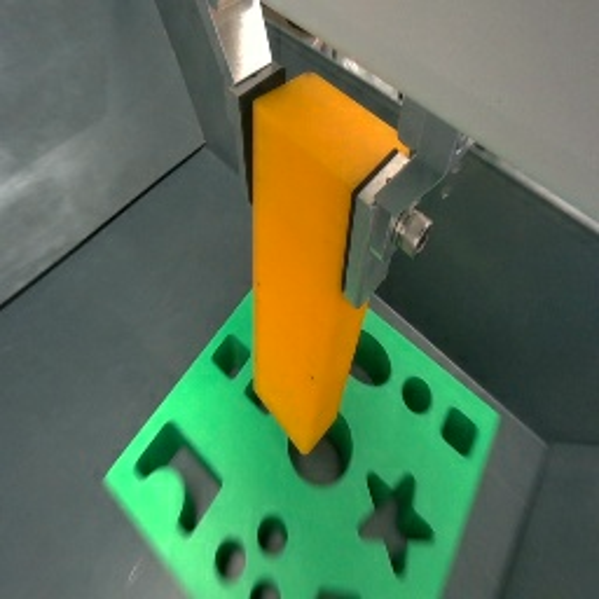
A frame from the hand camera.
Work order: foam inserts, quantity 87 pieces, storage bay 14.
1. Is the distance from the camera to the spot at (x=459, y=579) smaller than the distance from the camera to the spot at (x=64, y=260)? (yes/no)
Yes.
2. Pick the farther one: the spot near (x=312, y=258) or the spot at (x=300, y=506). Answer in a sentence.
The spot at (x=300, y=506) is more distant.
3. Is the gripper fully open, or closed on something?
Closed on an object
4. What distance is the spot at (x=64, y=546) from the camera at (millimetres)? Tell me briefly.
About 298 millimeters.
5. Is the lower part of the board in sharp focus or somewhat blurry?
The lower part of the board looks somewhat blurry.
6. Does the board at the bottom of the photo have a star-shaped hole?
Yes, it has a star-shaped hole.
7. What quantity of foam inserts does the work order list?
The work order lists 87 pieces.
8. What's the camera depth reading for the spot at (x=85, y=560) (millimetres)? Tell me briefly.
Around 294 millimeters.
